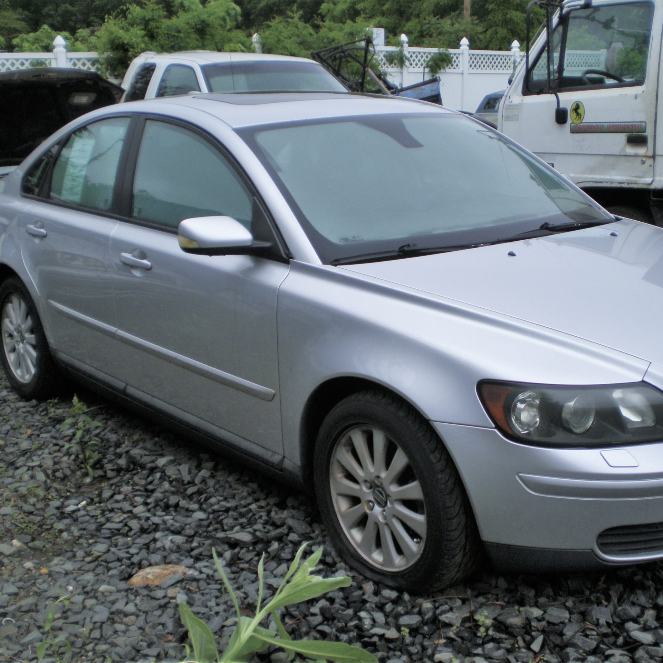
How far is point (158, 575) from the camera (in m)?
3.072
